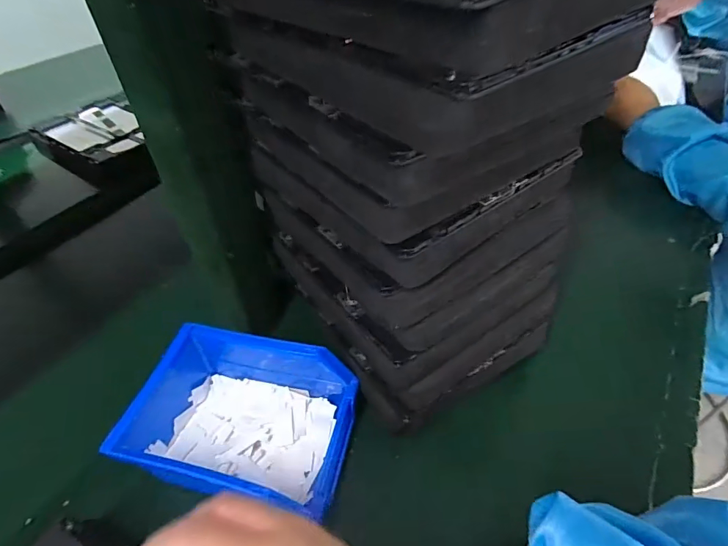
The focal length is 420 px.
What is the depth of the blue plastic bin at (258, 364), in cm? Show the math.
Endpoints: (108, 433), (336, 487)
Physical size: about 17.8 cm
Size in the image = sqrt((336 - 108)^2 + (487 - 433)^2) = 234 px
Distance from the camera = focal length * physical size / size in the image = 420 * 17.8 / 234 = 31.9 cm
